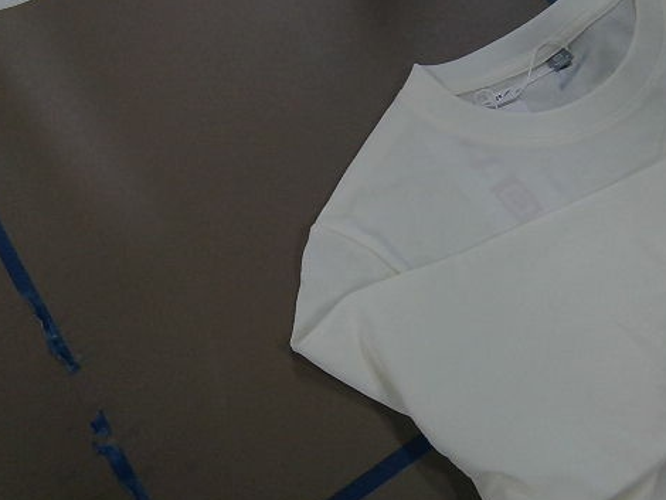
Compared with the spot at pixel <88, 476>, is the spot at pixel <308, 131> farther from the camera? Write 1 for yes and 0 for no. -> 1
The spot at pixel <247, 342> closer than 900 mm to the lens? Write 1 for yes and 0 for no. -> 1
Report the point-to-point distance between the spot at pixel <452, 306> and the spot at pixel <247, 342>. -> 122 mm.
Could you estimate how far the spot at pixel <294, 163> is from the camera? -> 422 mm.
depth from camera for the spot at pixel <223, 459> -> 365 mm.
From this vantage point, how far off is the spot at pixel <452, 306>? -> 387 mm.
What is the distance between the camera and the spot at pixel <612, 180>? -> 409 mm.
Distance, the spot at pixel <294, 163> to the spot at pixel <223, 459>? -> 184 mm.
